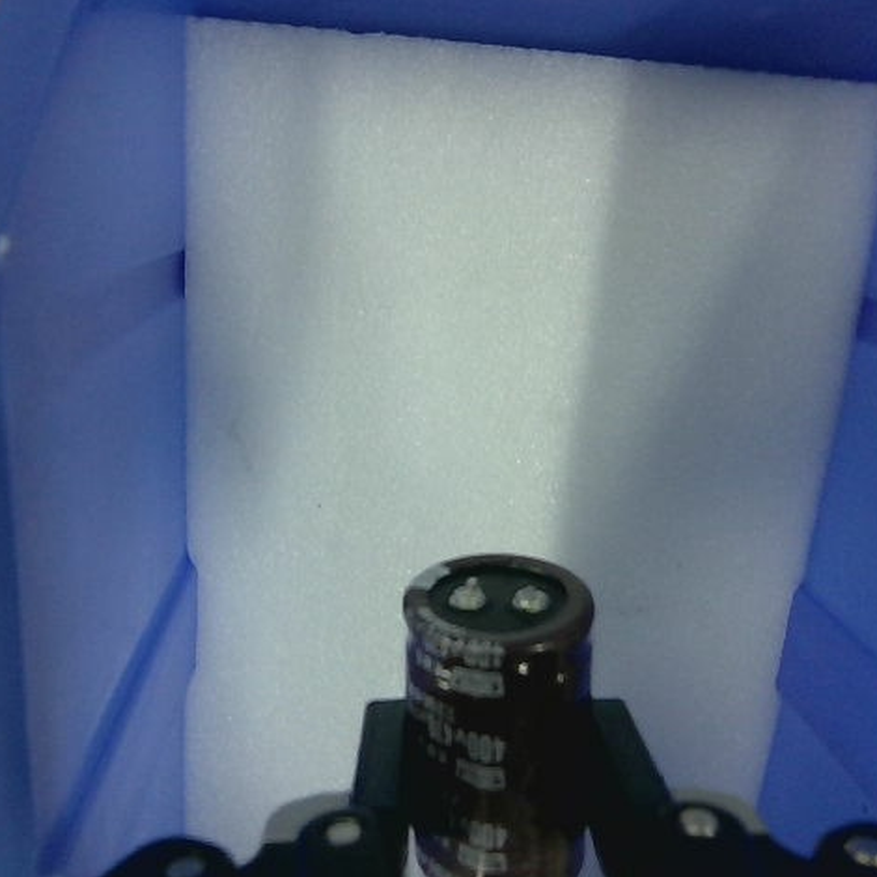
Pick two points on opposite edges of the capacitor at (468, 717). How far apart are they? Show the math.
True size: about 2.6 cm
Opposite edges: (409, 717), (575, 717)
Size in pixels = 575 - 409 = 166 px
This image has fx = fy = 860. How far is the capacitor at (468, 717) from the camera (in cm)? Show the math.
Distance = focal length * true size / size in pixels = 860 * 2.6 / 166 = 13.5 cm
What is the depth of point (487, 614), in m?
0.14
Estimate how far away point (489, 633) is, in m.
0.13
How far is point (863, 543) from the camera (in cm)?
22.3
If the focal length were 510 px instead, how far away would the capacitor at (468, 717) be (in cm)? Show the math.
Distance = focal length * true size / size in pixels = 510 * 2.6 / 166 = 8.0 cm
